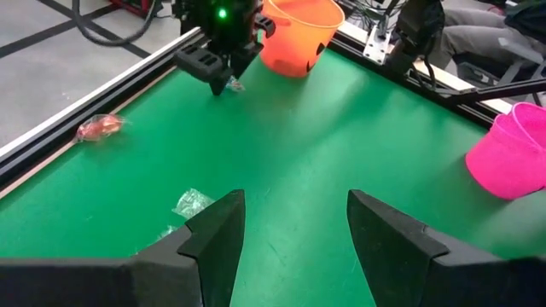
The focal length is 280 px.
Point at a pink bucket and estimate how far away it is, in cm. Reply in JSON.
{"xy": [507, 156], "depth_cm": 44.5}
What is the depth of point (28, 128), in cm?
121.8
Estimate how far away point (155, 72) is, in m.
0.43
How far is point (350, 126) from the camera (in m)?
0.49
